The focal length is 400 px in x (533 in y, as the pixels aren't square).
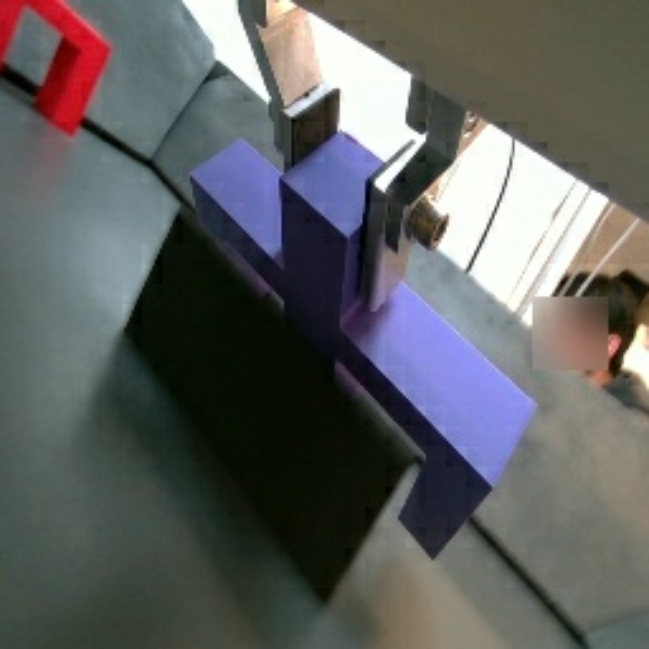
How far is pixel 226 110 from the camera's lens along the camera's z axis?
1.782 ft

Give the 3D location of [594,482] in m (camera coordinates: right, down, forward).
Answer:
(0.252, 0.106, 0.357)

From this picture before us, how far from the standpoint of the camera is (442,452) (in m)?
0.13

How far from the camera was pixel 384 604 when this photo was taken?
0.16 m

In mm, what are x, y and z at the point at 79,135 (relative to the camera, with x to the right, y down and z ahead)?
(-220, -134, 365)

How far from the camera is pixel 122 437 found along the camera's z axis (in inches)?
4.94

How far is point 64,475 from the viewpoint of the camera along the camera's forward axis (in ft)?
0.33

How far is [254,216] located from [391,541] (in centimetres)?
13.9

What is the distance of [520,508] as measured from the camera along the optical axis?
33.7 cm

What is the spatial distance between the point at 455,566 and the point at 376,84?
68.3 cm

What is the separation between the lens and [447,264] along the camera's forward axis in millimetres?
467

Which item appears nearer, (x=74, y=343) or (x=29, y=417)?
(x=29, y=417)

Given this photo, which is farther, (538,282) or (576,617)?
(538,282)

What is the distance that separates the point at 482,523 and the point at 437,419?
0.796 feet

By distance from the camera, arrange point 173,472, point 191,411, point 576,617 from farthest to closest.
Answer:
1. point 576,617
2. point 191,411
3. point 173,472

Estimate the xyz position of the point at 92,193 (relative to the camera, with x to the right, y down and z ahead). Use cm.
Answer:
(-15.5, -6.9, 27.2)

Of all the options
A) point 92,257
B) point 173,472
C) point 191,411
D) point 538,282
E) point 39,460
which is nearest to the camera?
point 39,460

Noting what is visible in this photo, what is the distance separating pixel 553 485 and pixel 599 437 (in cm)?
7.4

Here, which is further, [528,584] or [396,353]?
[528,584]

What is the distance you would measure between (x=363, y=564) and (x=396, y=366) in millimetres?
74

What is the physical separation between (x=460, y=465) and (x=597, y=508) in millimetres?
308

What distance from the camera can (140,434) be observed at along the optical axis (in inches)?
5.21

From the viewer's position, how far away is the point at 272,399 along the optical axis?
5.75 inches
